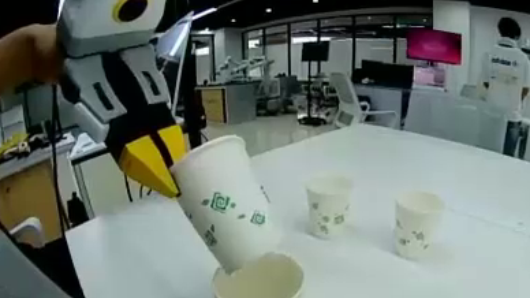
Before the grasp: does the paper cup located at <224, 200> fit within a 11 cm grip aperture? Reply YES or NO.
YES.
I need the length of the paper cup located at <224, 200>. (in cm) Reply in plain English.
Tip to tip, the paper cup located at <224, 200> measures about 8.3 cm.
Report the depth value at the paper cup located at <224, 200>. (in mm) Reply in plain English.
From the lens, the paper cup located at <224, 200> is about 185 mm away.
